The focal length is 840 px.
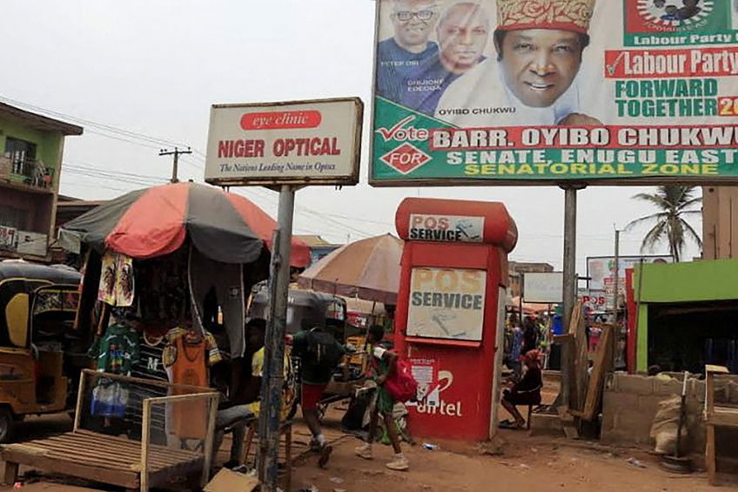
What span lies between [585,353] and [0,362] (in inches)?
358

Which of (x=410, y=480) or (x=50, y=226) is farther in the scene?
(x=50, y=226)

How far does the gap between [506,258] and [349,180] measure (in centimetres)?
647

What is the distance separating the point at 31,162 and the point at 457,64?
91.2 feet

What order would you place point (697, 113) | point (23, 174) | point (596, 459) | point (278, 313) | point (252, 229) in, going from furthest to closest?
point (23, 174) → point (697, 113) → point (596, 459) → point (252, 229) → point (278, 313)

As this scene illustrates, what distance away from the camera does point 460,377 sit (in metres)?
12.2

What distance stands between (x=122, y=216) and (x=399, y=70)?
803cm

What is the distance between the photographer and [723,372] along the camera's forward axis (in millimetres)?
10091

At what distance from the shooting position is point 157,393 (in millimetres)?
7693

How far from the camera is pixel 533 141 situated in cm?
1469

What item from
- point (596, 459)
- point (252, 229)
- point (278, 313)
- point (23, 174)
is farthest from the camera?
point (23, 174)

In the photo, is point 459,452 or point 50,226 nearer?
point 459,452

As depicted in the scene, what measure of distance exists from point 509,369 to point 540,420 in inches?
474

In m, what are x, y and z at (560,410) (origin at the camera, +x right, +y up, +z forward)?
(3.10, -2.66, 13.75)

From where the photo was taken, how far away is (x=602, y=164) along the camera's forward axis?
14405 mm

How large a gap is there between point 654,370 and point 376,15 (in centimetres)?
807

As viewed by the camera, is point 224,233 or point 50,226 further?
point 50,226

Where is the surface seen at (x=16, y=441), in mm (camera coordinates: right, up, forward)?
(-4075, -2248, 9687)

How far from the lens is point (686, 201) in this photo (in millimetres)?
47367

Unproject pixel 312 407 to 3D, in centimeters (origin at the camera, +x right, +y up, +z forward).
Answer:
(-64, -181, 951)

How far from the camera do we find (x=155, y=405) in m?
6.78

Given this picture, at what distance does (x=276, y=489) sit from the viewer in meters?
7.17

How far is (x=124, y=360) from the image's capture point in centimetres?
876
